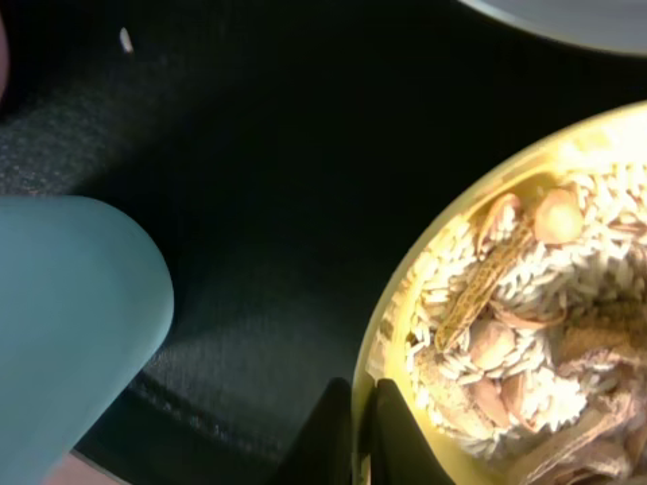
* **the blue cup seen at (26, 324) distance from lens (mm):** 82
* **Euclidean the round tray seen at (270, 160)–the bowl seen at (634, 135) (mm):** 92
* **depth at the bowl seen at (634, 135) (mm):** 86
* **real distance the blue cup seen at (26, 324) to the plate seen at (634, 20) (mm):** 141
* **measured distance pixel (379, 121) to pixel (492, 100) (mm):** 30
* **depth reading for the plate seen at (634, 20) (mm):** 94
